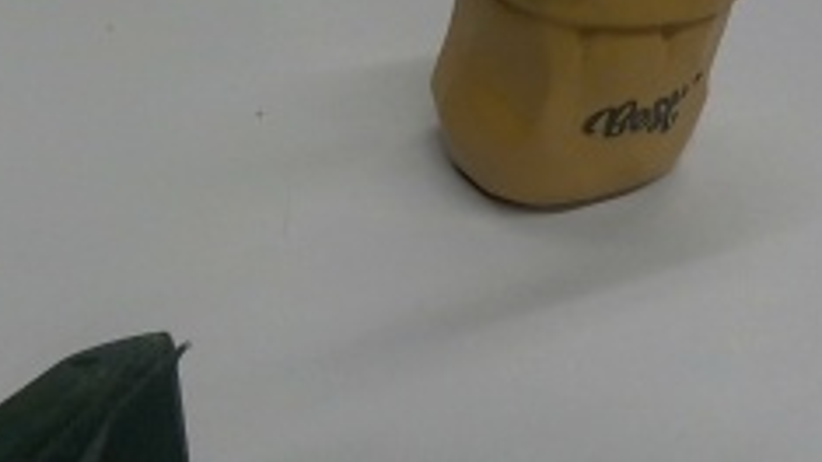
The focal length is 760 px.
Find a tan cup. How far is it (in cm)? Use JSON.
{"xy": [589, 54], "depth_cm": 19.3}
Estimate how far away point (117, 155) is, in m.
0.236
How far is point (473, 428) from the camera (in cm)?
17.8
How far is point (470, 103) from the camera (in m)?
0.218
